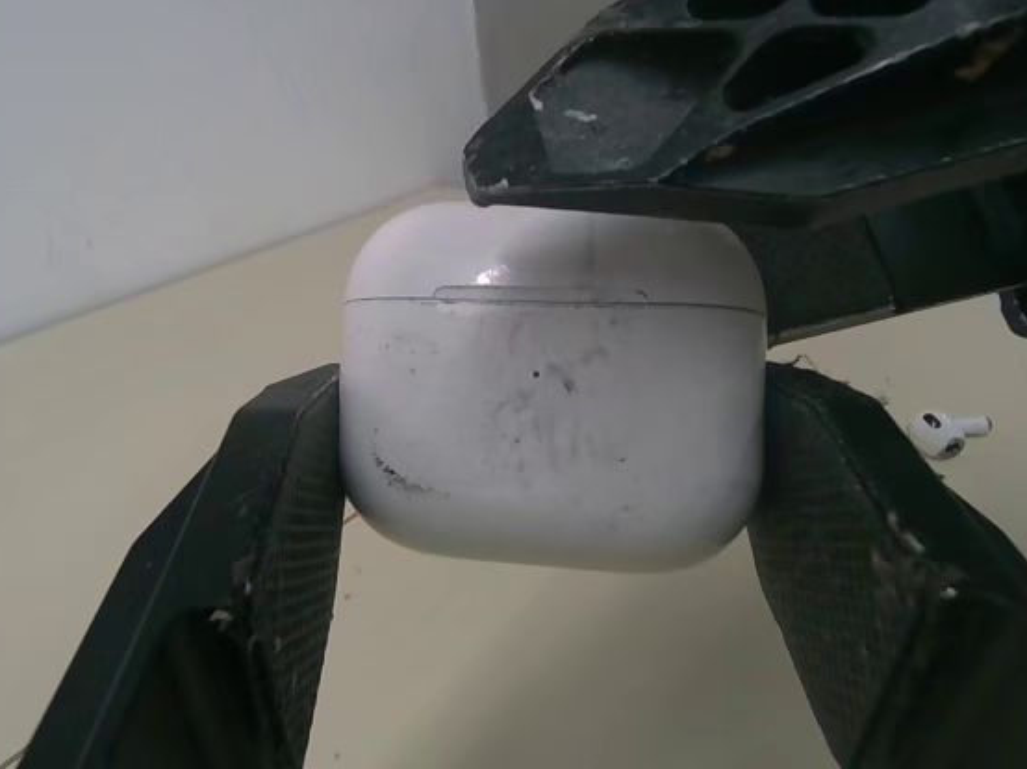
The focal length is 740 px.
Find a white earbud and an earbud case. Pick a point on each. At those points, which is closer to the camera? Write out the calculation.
White earbud: pixel (950, 427), depth ~ 27.6 cm
Earbud case: pixel (553, 380), depth ~ 8.0 cm
Comparison: 8.0 < 27.6
Answer: earbud case
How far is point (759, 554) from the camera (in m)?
0.089
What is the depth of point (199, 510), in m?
0.066
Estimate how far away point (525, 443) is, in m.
0.079
